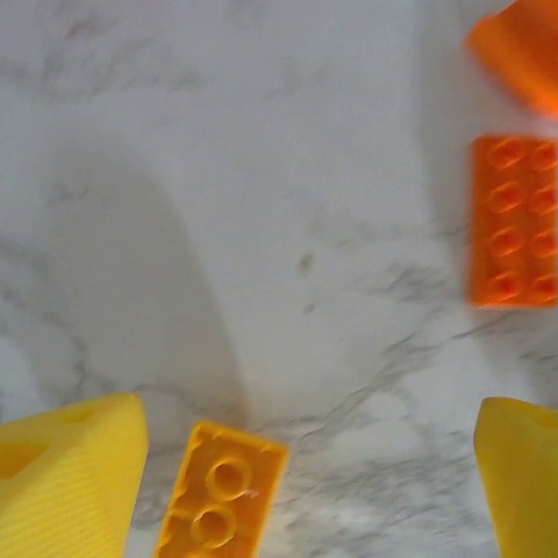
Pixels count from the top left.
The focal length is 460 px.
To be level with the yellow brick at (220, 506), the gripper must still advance 2 cm.
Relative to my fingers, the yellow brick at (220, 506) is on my left.
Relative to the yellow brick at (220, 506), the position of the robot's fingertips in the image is higher.
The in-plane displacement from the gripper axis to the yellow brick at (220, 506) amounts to 3 cm left and 6 cm down.
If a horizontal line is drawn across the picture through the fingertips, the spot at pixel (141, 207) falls above it.
